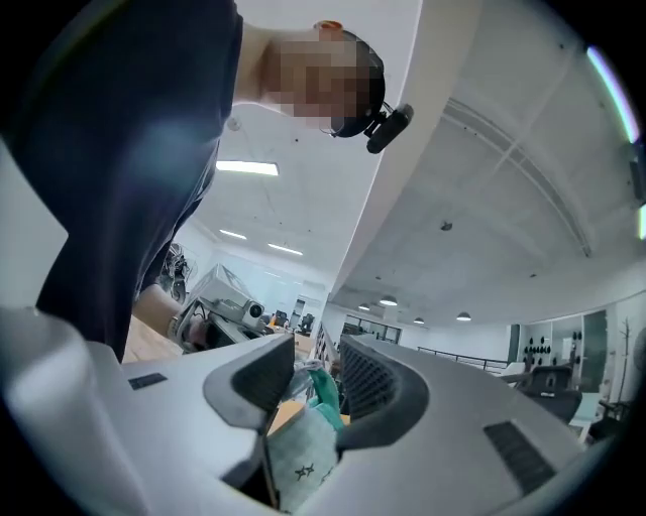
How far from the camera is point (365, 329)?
19.484 feet

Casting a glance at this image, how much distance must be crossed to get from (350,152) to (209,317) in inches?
107.06

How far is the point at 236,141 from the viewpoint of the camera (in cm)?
228.7

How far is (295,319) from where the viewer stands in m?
5.376

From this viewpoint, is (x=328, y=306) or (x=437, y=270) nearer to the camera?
(x=437, y=270)

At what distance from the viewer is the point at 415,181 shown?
6.595ft

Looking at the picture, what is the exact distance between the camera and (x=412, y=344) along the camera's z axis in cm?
543.0

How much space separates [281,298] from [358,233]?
14.459 ft

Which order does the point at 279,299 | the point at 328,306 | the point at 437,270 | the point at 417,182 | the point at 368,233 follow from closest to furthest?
the point at 368,233, the point at 417,182, the point at 437,270, the point at 279,299, the point at 328,306

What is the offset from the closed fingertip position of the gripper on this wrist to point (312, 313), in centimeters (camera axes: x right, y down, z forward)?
(-30.7, 194.2, 531.3)

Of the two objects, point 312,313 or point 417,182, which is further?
point 312,313

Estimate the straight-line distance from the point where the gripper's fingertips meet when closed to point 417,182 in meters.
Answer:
2.740

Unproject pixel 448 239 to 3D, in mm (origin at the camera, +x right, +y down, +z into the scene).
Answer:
(2697, -434, 2655)

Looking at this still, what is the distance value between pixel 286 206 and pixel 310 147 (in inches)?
72.62

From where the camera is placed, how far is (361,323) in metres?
6.072

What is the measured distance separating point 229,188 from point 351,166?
3.422 meters

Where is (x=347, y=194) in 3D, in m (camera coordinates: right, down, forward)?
(0.540, -1.331, 2.906)

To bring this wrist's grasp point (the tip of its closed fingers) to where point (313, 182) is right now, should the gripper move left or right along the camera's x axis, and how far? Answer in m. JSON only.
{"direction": "left", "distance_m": 0.147}

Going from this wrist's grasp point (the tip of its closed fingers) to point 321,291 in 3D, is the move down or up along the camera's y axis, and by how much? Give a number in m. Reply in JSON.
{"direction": "down", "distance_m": 1.149}

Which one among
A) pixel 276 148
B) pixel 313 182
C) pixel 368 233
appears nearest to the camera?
pixel 368 233

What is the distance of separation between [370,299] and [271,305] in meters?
3.886

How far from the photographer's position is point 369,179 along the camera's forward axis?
8.031 feet

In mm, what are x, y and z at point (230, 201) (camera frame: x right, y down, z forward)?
(-2855, -1866, 4241)

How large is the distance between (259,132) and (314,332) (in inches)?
227.08

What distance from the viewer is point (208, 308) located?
0.144 metres

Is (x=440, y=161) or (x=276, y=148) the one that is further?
(x=276, y=148)

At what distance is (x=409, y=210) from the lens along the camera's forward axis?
2503 millimetres
